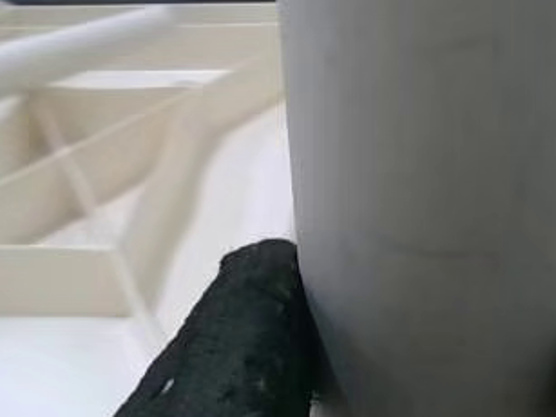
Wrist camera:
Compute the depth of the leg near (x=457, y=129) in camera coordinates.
Around 0.063 meters
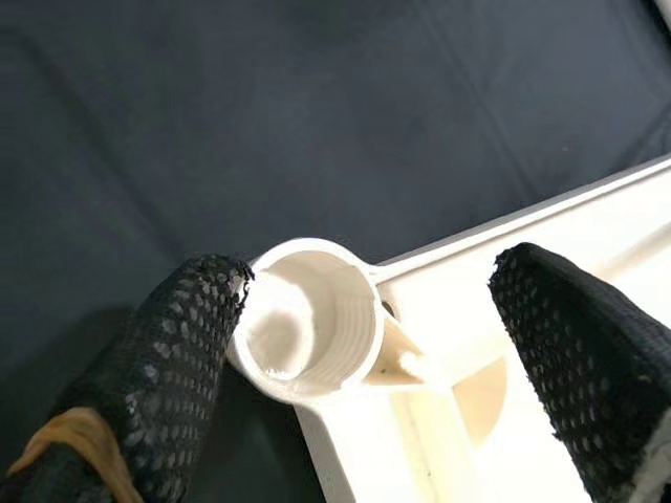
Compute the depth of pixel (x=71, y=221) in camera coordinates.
Around 0.142 meters
